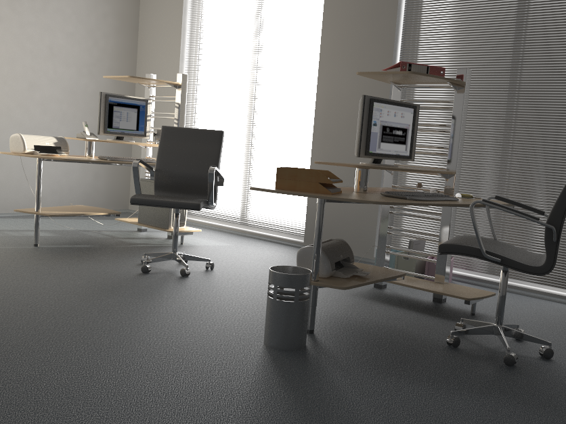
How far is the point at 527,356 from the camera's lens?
3.02m

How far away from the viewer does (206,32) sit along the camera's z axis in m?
6.76

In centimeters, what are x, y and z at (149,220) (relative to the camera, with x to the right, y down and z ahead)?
(-124, 8, 561)

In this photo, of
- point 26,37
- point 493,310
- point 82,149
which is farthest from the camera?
point 82,149

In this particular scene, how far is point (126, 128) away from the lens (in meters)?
5.54

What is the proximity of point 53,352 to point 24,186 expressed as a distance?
4.43 m

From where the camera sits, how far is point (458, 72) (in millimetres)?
3881

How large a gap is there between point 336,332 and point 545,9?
2.97m

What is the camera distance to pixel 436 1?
495 centimetres

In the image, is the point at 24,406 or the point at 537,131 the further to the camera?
the point at 537,131

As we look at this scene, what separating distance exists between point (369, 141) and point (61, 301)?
2.00m

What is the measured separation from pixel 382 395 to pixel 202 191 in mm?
2567

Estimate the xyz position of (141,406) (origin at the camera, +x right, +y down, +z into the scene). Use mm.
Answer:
(-499, 688, 2150)

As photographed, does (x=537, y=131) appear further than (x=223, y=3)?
No

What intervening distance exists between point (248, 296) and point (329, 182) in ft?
3.63

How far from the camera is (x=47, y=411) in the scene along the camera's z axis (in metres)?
2.06

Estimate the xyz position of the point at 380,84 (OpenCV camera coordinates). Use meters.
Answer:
(0.86, -1.12, 5.24)

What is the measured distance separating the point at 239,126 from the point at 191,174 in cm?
199

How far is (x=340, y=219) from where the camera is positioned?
5.55 metres

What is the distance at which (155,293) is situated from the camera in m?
3.72

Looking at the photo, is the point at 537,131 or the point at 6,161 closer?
the point at 537,131

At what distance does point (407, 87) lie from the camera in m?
4.15

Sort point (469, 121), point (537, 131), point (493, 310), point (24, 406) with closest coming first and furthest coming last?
point (24, 406), point (493, 310), point (537, 131), point (469, 121)
